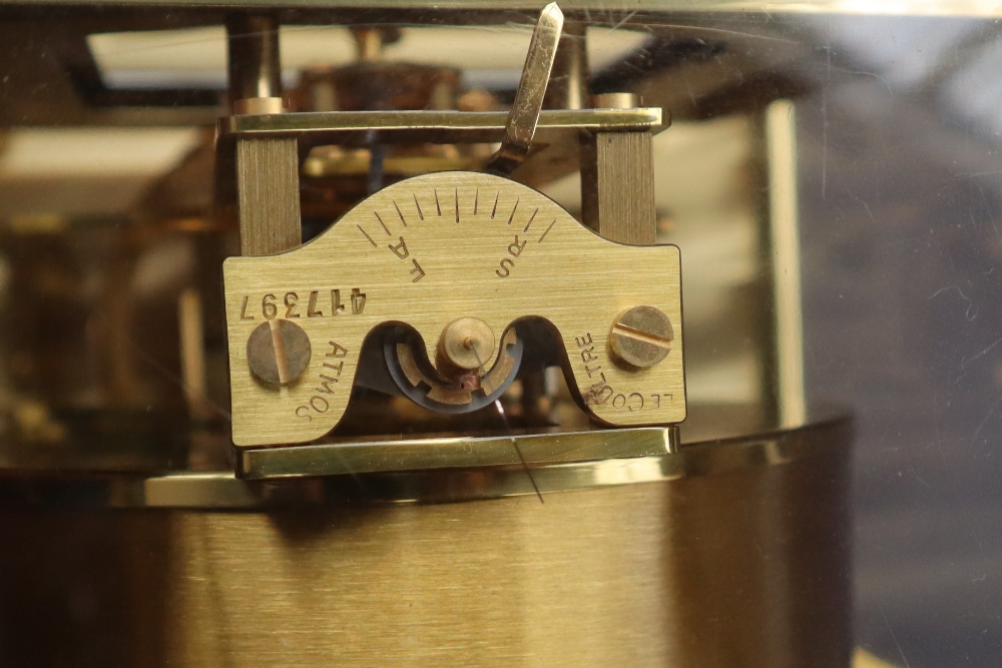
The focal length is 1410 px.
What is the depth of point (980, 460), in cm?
10.9
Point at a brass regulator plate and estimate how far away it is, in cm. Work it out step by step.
Position in the image: (444, 284)
Edge pixels: (227, 316), (676, 284)
Size in the image = √((676 - 227)² + (316 - 284)²) = 450 px
Actual size ≈ 2.8 cm
Distance = focal length × actual size / size in the image = 1410 × 2.8 / 450 = 8.8 cm
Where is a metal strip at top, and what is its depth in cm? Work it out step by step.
Position in the image: (439, 125)
Edge pixels: (219, 128), (667, 122)
Size in the image = √((667 - 219)² + (128 - 122)²) = 448 px
Actual size ≈ 2.9 cm
Distance = focal length × actual size / size in the image = 1410 × 2.9 / 448 = 9.1 cm
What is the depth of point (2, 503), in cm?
9.8
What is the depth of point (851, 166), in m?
0.108
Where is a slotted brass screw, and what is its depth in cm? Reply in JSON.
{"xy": [278, 352], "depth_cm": 8.6}
